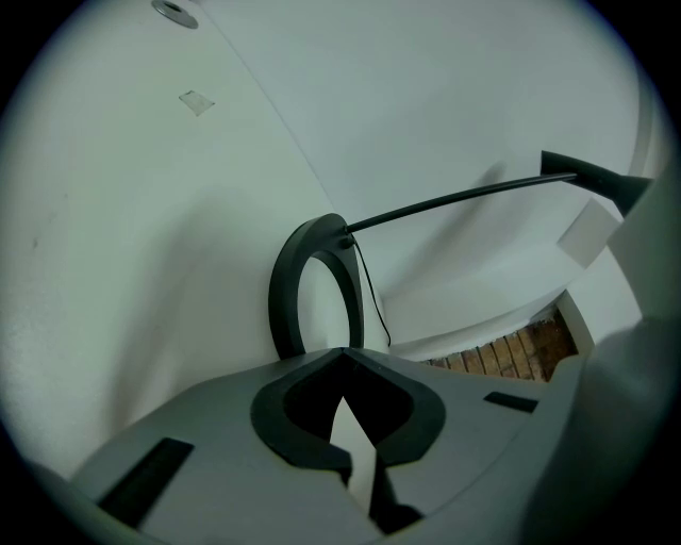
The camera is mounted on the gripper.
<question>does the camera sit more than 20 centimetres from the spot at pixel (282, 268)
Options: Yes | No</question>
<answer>No</answer>
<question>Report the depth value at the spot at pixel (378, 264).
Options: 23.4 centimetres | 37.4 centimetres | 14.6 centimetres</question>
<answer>37.4 centimetres</answer>
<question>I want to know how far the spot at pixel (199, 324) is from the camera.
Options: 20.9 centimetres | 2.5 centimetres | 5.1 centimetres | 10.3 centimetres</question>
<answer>5.1 centimetres</answer>
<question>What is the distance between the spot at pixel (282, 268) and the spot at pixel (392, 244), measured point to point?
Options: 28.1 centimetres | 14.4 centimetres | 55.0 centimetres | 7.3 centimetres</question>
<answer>28.1 centimetres</answer>
